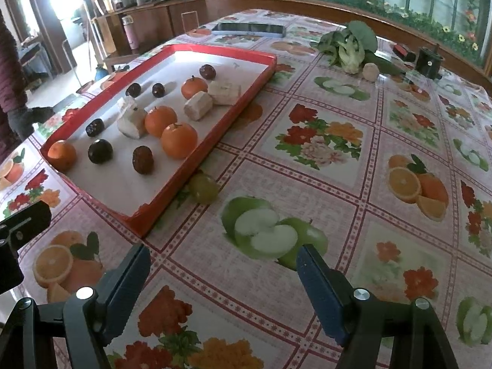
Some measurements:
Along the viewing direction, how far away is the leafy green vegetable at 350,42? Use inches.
That's 12.1 inches.
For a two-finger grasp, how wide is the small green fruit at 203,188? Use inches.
Approximately 1.1 inches.
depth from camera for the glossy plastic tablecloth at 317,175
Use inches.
Maybe 7.8 inches.
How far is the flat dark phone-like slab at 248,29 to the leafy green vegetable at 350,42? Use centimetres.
Looks like 23.0 centimetres.
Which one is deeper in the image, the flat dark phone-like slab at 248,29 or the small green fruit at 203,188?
Farther: the flat dark phone-like slab
